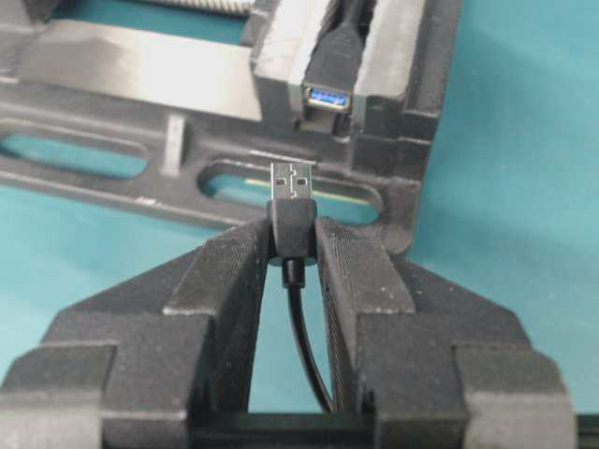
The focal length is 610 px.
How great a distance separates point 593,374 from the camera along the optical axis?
213 millimetres

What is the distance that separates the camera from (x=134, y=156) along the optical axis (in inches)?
10.50

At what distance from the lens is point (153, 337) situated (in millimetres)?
83

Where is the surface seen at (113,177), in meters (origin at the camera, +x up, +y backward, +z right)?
(0.024, -0.262, -0.079)

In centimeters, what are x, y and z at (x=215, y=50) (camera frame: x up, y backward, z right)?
(7.6, -25.5, -3.4)

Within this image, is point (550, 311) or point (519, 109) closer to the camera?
point (550, 311)

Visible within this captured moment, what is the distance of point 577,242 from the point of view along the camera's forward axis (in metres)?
0.241

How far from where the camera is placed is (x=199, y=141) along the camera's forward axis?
0.255 m

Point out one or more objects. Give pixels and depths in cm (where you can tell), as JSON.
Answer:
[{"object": "vise", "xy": [412, 140], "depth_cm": 22.6}, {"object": "fixed female connector", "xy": [329, 96], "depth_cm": 21.4}, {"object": "USB cable", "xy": [292, 220]}]

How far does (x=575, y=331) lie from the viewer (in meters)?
0.222

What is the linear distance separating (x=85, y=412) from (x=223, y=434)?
17mm

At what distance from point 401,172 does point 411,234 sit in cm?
2.7

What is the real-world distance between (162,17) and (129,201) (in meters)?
0.113

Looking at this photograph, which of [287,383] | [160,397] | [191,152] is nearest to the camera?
[160,397]

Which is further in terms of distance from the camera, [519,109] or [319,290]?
[519,109]

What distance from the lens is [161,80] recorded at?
248 mm

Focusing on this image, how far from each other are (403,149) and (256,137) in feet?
0.196

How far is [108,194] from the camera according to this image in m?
0.246
